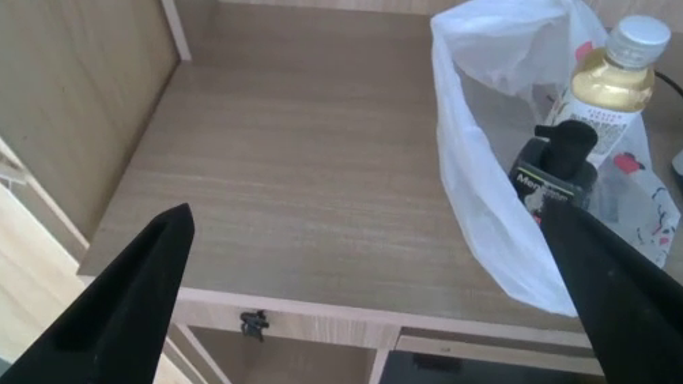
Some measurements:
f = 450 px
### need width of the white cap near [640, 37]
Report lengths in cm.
3.9

